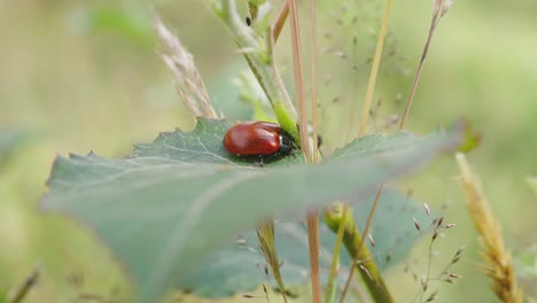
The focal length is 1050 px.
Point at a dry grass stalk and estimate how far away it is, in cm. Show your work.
Position in the image: (184, 72)
Edge pixels: (156, 18), (208, 117)
Size in the image = sqrt((208 - 156)^2 + (117 - 18)^2) = 112 px
Physical size: about 1.8 cm
Depth = focal length * physical size / size in the image = 1050 * 1.8 / 112 = 16.9 cm
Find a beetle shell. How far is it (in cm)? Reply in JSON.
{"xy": [254, 139], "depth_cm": 16.7}
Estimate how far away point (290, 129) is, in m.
0.159
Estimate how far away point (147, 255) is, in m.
0.108
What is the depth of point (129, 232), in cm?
11.1
